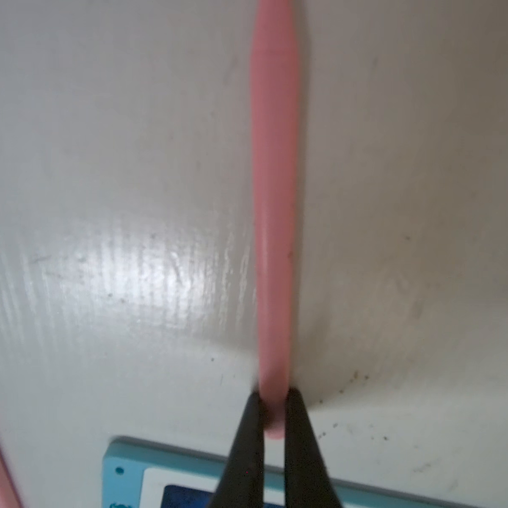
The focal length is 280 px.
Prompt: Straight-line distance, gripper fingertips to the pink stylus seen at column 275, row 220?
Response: 0.065 m

